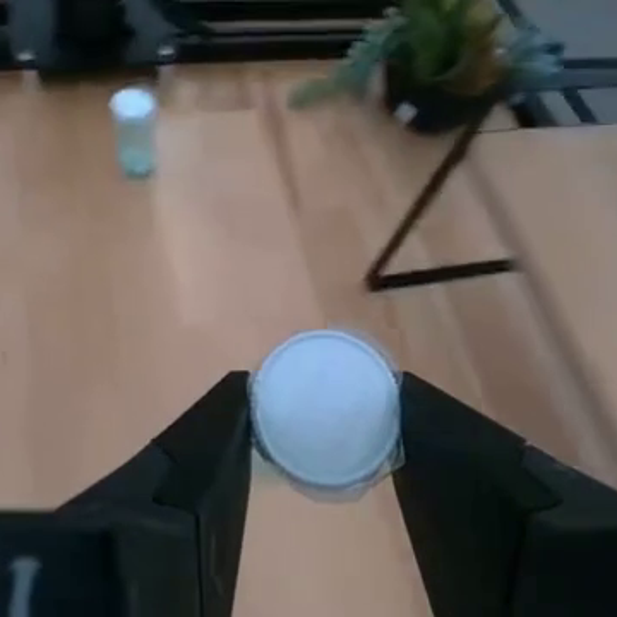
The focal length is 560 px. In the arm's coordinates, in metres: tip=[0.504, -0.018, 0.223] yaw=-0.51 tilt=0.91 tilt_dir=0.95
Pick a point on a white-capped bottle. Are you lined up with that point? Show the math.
White-capped bottle: at (324, 408)
Going straight down, the gripper lands at: (314, 397)
Offset right in the image ≈ -0.001 m
Offset up in the image ≈ -0.009 m
Image right, in the arm's axes = (cos(yaw), sin(yaw)) = (cos(-0.51), sin(-0.51)) = (0.873, -0.488)
Image up, in the arm's axes = (-sin(yaw), cos(yaw)) = (0.488, 0.873)
Move = offset right × image right + offset up × image up = -0.001 × (0.873, -0.488) + (-0.009) × (0.488, 0.873) = (-0.005, -0.007) m
Goal = tip + move = (0.504, -0.018) + (-0.005, -0.007) = (0.499, -0.025) m
Length of the move = √((-0.005)² + (-0.007)²) = 0.009 m
Lined up (within 0.02 m)? 0.009 < 0.02, so yes
